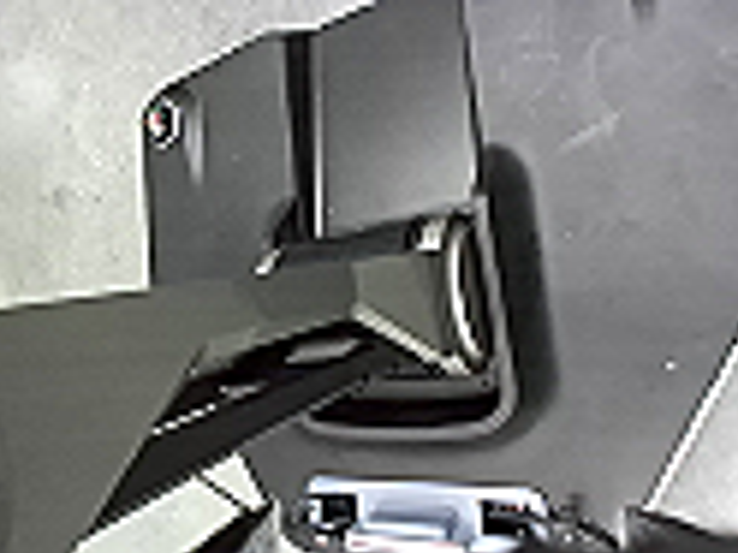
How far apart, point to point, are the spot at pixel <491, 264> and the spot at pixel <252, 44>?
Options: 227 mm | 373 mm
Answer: 373 mm
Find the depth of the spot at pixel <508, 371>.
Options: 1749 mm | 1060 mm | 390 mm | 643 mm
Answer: 390 mm
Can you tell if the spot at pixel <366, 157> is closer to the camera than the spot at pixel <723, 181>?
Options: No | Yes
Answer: No
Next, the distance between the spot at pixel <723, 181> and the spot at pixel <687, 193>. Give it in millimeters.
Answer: 22 mm
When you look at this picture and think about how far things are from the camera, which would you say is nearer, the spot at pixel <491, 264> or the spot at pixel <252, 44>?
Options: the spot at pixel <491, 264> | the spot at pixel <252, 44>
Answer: the spot at pixel <491, 264>
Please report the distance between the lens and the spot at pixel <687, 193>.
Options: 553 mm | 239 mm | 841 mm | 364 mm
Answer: 364 mm
